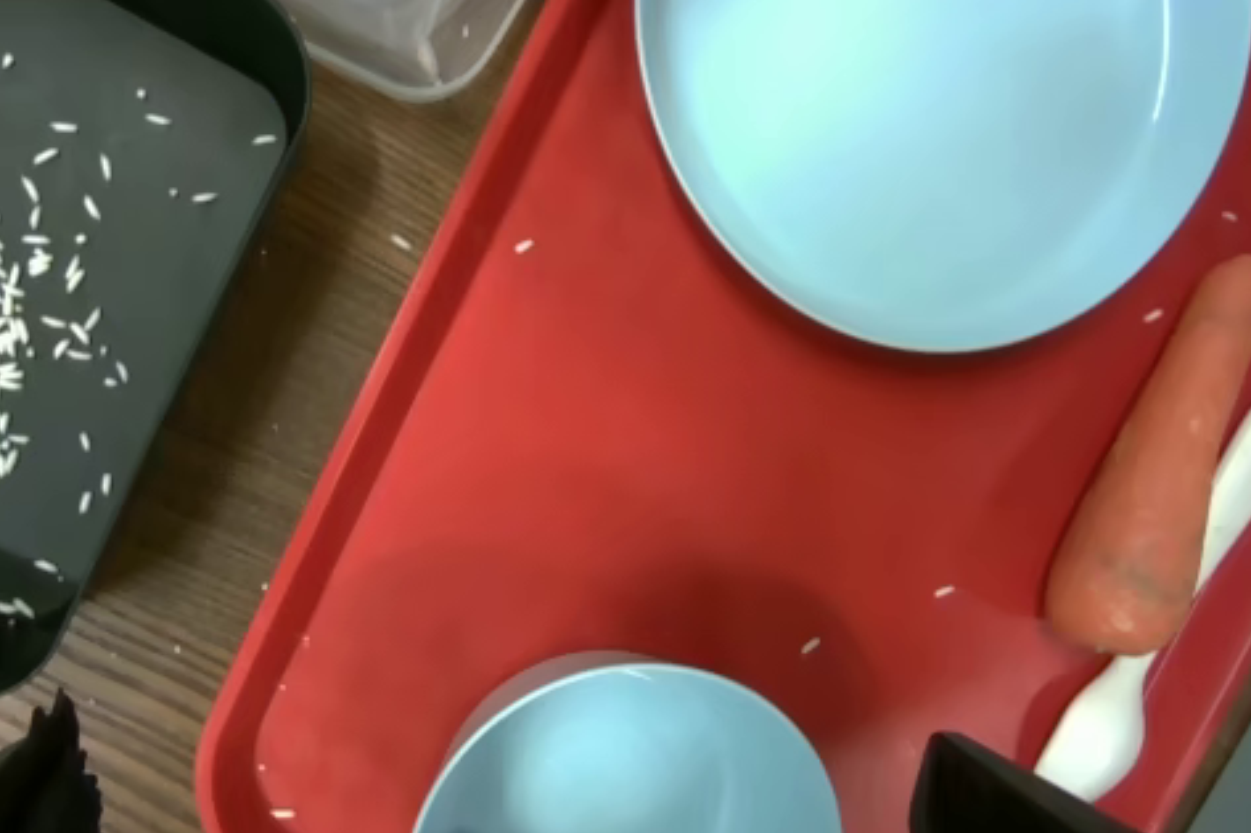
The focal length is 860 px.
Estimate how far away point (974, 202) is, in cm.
26.3
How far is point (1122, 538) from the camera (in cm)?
25.8
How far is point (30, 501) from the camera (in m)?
0.240
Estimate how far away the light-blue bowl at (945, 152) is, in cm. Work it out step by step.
Physical size ~ 16.2 cm
Opposite edges: (678, 174), (1210, 174)
Apparent size = 1210 - 678 = 532 px
Distance from the camera = focal length * physical size / apparent size = 860 * 16.2 / 532 = 26.2 cm
